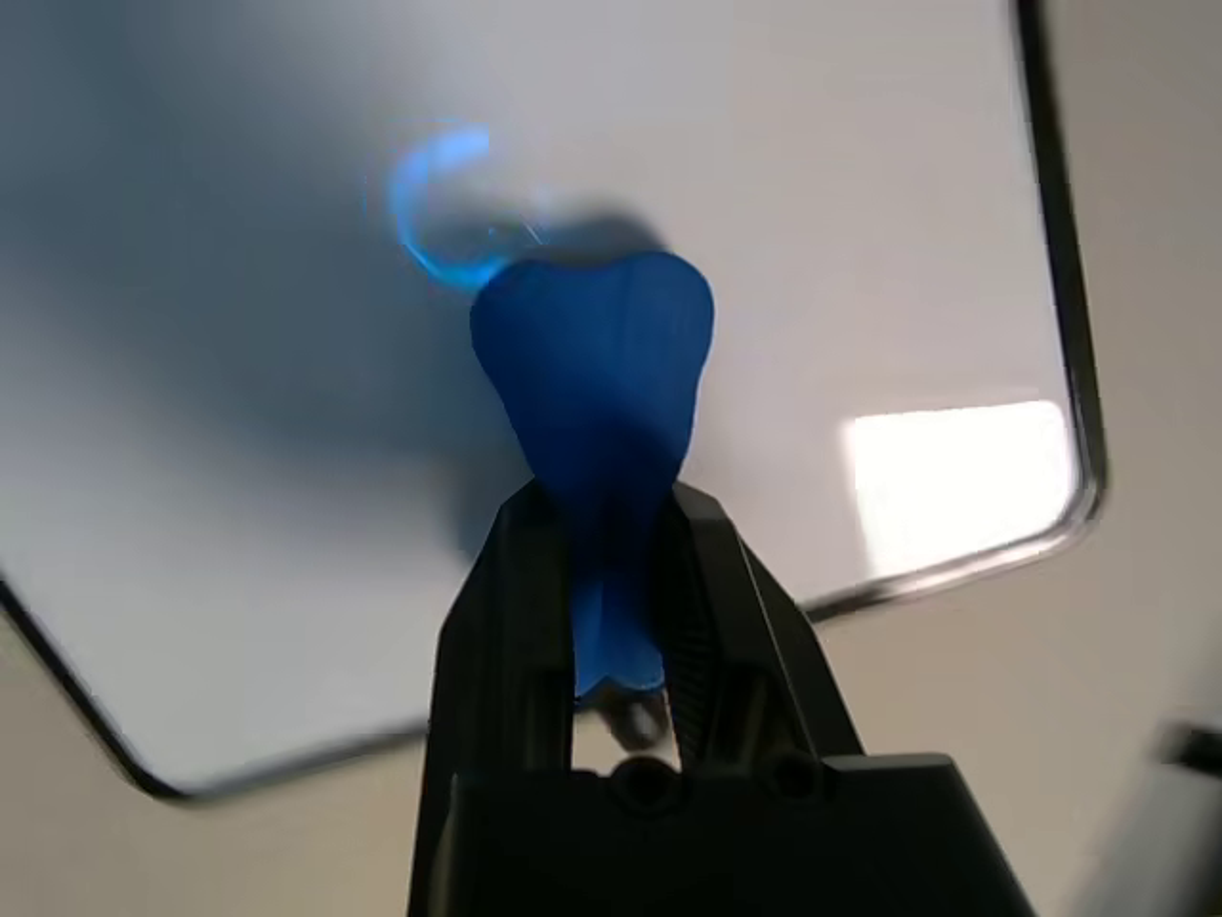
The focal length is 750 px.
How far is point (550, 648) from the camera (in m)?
0.085
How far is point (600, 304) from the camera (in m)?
0.122
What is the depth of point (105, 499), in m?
0.160
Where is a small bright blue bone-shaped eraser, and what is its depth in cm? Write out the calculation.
Position in the image: (592, 354)
Edge pixels: (589, 269), (618, 682)
Size in the image = sqrt((618 - 589)**2 + (682 - 269)**2) = 414 px
Actual size ~ 7.3 cm
Depth = focal length * actual size / size in the image = 750 * 7.3 / 414 = 13.2 cm
